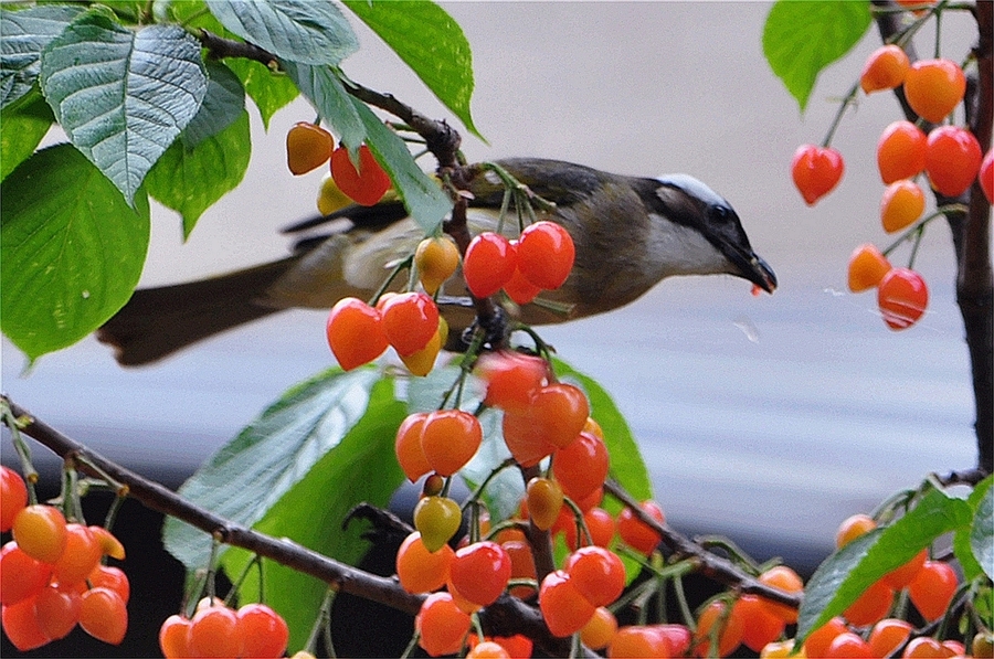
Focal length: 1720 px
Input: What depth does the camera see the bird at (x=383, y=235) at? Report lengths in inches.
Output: It's roughly 20.2 inches from the lens.
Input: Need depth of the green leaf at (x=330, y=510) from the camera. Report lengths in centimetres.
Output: The camera is 50.5 centimetres from the green leaf at (x=330, y=510).
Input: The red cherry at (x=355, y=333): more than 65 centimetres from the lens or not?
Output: No.
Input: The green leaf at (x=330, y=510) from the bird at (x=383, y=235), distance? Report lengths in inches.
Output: I get 3.3 inches.
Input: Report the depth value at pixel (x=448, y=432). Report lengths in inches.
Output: The depth is 15.5 inches.
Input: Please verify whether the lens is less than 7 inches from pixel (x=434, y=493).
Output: No.
